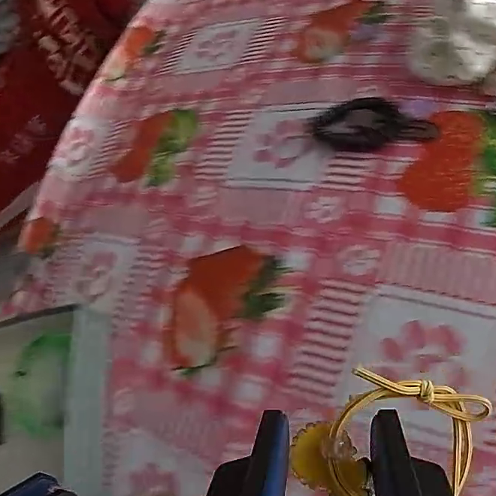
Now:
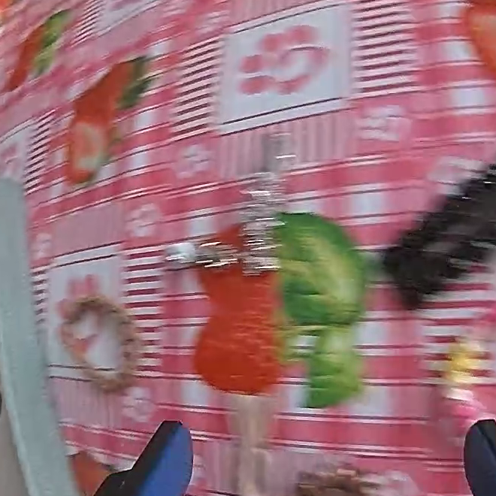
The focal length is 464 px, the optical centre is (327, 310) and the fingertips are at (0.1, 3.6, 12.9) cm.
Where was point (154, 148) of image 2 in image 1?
[267, 387]
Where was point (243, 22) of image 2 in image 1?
[393, 284]
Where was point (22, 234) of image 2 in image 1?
[103, 375]
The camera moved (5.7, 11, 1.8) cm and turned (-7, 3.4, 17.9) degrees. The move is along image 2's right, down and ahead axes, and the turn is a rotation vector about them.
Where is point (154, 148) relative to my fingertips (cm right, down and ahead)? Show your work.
Match in image 1: (267, 387)
Lens distortion: too large to triangulate
Depth ≈ 22.9 cm
Right of the camera ≈ -9.4 cm
Down from the camera ≈ -8.8 cm
Offset = (right, down, depth) - fingertips = (-9.4, -8.8, 22.9) - (0.1, 3.6, 12.9) = (-9.5, -12.4, 10.0) cm
Between the fingers? no
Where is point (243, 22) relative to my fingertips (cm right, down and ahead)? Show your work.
Match in image 1: (393, 284)
Lens distortion: too large to triangulate
Depth ≈ 21.8 cm
Right of the camera ≈ -4.7 cm
Down from the camera ≈ -16.0 cm
Offset = (right, down, depth) - fingertips = (-4.7, -16.0, 21.8) - (0.1, 3.6, 12.9) = (-4.8, -19.6, 8.9) cm
Between the fingers? no
